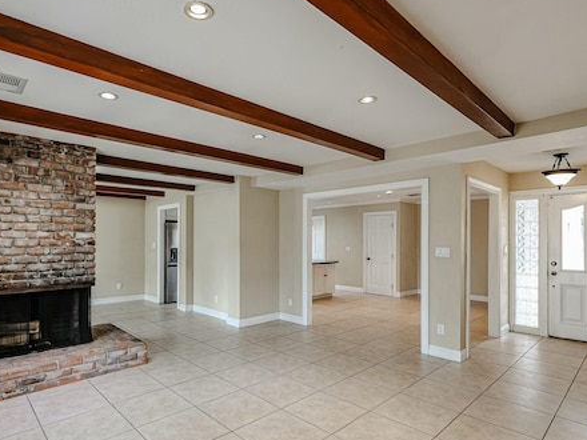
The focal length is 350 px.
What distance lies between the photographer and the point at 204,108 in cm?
266

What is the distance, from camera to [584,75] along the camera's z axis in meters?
2.66

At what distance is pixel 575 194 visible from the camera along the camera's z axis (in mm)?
5537

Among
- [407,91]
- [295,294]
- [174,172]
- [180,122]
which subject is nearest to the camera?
[407,91]

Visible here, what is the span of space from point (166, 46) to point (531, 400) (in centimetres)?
419

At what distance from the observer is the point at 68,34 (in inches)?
74.1

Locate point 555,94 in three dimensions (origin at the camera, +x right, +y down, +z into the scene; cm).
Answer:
(195, -93, 295)

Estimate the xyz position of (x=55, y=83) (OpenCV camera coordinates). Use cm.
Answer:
(-171, -97, 245)

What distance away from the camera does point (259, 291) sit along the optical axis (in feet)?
20.3

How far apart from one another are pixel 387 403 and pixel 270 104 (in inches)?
111

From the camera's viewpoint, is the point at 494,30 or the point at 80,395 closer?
the point at 494,30

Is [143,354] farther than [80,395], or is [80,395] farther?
[143,354]

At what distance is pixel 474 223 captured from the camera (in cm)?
886

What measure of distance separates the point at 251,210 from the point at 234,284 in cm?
133

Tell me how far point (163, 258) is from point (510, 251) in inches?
261

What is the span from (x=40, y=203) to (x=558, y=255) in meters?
6.94

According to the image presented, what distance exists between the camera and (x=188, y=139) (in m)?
3.89

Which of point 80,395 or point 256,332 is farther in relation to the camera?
point 256,332

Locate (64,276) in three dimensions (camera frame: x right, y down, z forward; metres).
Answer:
(-2.60, 0.64, 3.75)

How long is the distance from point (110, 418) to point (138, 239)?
236 inches

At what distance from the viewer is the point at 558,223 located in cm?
565

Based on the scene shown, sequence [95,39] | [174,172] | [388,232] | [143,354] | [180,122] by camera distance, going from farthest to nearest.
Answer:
[388,232] → [174,172] → [143,354] → [180,122] → [95,39]

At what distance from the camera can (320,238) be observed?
11142 mm
